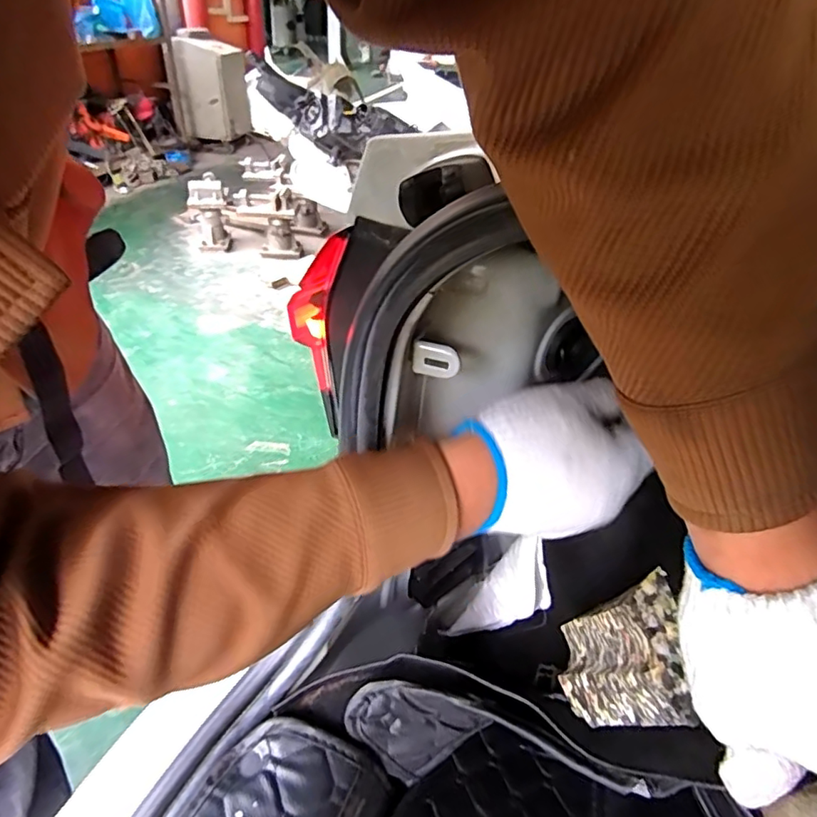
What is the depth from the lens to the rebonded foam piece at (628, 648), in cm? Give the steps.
Edge pixels: (659, 569), (658, 726)
True size across the line of sight: about 9.6 cm
Size in pixels = sqrt((659 - 658)^2 + (726 - 569)^2) = 157 px
Focal length: about 550 px
Distance from the camera = focal length * true size / size in pixels = 550 * 9.6 / 157 = 33.6 cm
